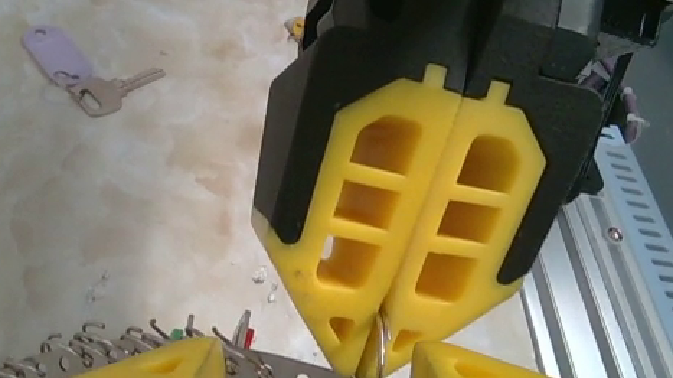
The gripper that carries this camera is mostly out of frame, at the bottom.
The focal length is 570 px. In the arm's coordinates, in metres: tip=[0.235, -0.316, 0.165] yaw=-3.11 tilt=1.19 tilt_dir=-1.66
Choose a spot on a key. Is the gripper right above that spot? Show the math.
Key: pixel (98, 97)
Where the gripper would land: (319, 367)
Offset right in the picture ≈ -0.080 m
Offset up in the picture ≈ 0.189 m
Picture right, in the arm's axes = (cos(yaw), sin(yaw)) = (cos(-3.11), sin(-3.11)) = (-1.000, -0.032)
Picture up, in the arm's axes = (-sin(yaw), cos(yaw)) = (0.032, -1.000)
Move = offset right · picture right + offset up · picture up = -0.080 · (-1.000, -0.032) + 0.189 · (0.032, -1.000) = (0.086, -0.186) m
Target = tip + move = (0.235, -0.316) + (0.086, -0.186) = (0.321, -0.502) m
Distance to move = √(0.086² + (-0.186)²) = 0.205 m
Lined up (within 0.02 m)? 0.205 ≥ 0.02, so no
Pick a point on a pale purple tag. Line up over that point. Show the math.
Pale purple tag: pixel (62, 62)
Where the gripper would land: (319, 367)
Offset right in the picture ≈ -0.104 m
Offset up in the picture ≈ 0.208 m
Picture right, in the arm's axes = (cos(yaw), sin(yaw)) = (cos(-3.11), sin(-3.11)) = (-1.000, -0.032)
Picture up, in the arm's axes = (-sin(yaw), cos(yaw)) = (0.032, -1.000)
Move = offset right · picture right + offset up · picture up = -0.104 · (-1.000, -0.032) + 0.208 · (0.032, -1.000) = (0.111, -0.205) m
Target = tip + move = (0.235, -0.316) + (0.111, -0.205) = (0.346, -0.521) m
Distance to move = √(0.111² + (-0.205)²) = 0.233 m
Lined up before the move (within 0.02 m)? 0.233 ≥ 0.02, so no
